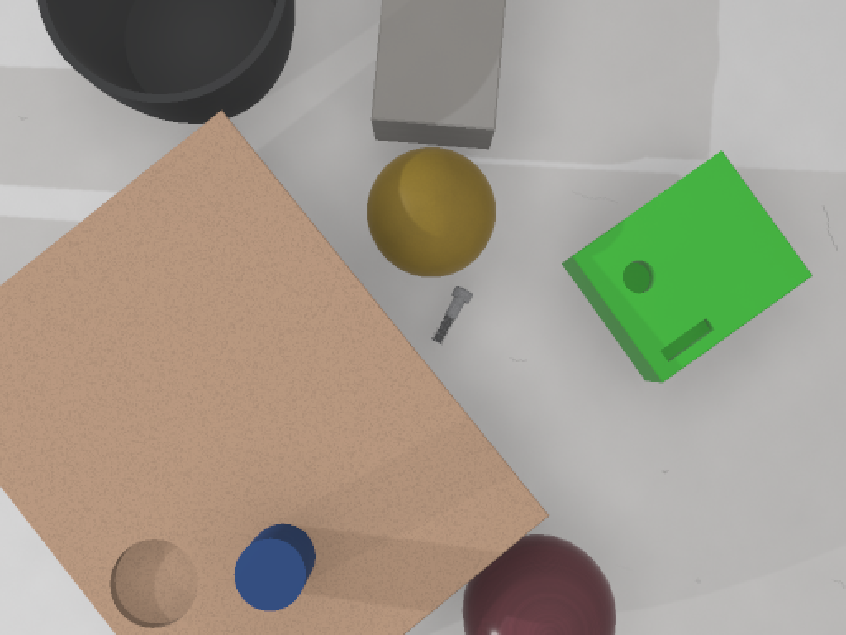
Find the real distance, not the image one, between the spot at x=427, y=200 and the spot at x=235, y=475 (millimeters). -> 136
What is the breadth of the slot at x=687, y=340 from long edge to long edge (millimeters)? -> 6
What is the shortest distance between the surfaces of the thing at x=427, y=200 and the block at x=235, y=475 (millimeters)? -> 16
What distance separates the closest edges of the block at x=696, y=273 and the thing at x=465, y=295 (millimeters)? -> 46
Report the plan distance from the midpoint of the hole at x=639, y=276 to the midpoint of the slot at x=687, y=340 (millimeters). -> 35
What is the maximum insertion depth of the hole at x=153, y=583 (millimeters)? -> 6
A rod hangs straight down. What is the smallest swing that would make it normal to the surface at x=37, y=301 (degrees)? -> 0
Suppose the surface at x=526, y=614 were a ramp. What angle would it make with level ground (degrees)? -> 22
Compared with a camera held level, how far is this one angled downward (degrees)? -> 87
